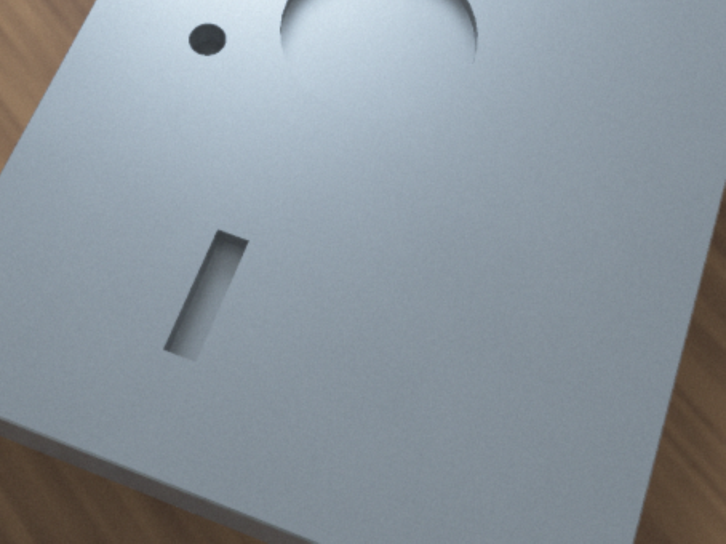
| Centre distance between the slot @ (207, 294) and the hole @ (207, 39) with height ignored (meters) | 0.063 |
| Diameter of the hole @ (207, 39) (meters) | 0.009 |
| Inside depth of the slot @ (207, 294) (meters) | 0.006 |
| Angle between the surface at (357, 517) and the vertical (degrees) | 90 |
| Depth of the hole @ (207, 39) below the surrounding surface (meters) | 0.007 |
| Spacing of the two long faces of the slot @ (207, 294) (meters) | 0.007 |
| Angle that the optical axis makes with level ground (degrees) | 70 |
